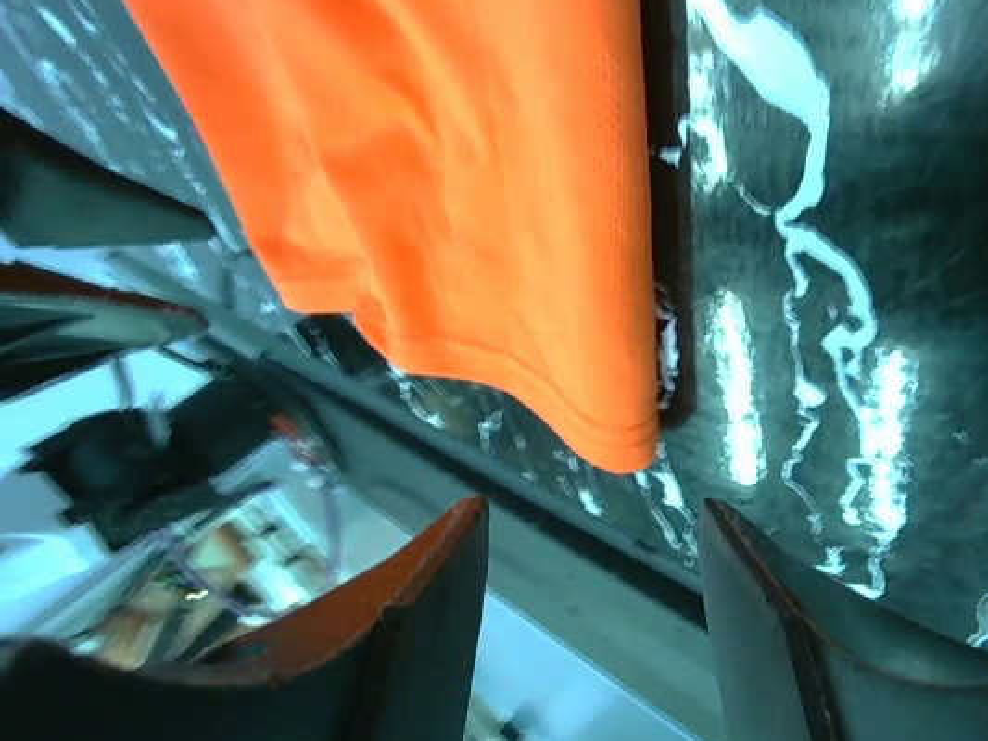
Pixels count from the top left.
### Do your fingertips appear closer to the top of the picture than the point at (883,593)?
Yes.

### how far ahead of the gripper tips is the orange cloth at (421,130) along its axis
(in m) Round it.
0.10m from the fingertips.

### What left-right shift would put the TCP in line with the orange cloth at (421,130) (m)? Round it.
It comes to 0.04m to the left.

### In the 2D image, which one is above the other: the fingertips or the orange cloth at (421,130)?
The orange cloth at (421,130) appears above the fingertips in the 2D image.

